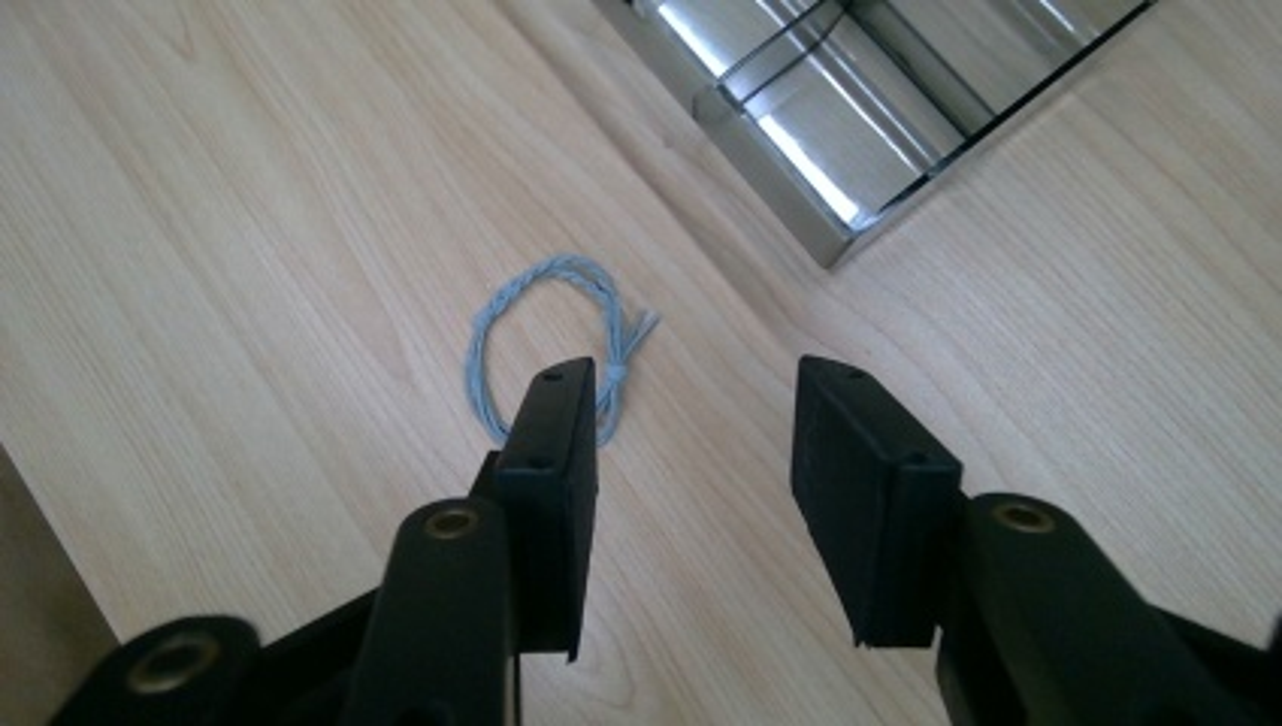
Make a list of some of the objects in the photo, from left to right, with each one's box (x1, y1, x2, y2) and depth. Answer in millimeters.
- blue string loop: [466, 254, 659, 448]; 202 mm
- silver metal tray: [599, 0, 1152, 266]; 210 mm

